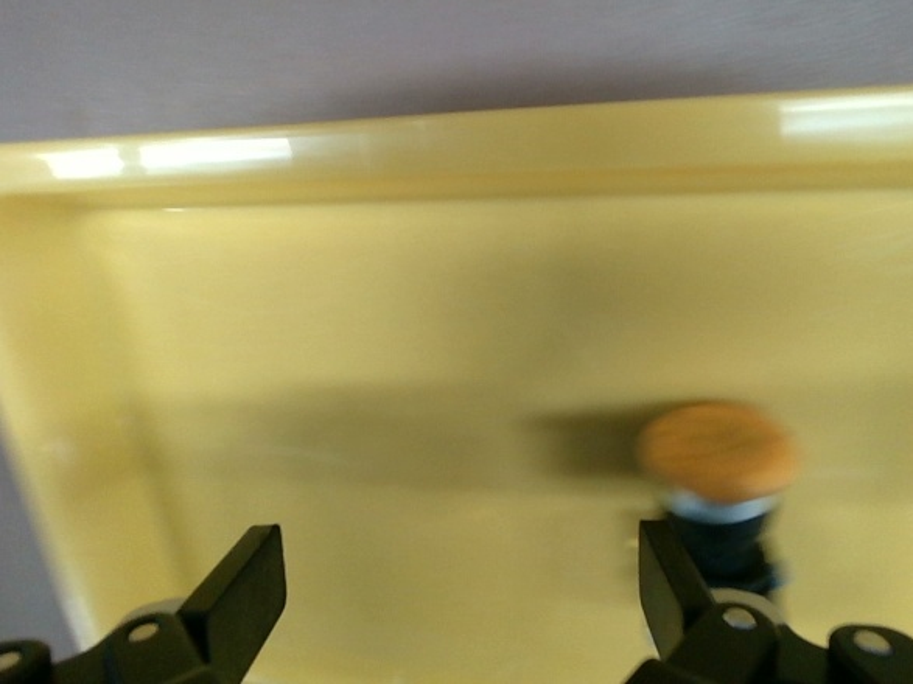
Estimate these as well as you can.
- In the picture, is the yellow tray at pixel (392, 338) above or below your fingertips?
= above
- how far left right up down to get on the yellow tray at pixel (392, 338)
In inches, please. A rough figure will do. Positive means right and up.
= [-1, 2]
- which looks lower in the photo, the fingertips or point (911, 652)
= point (911, 652)
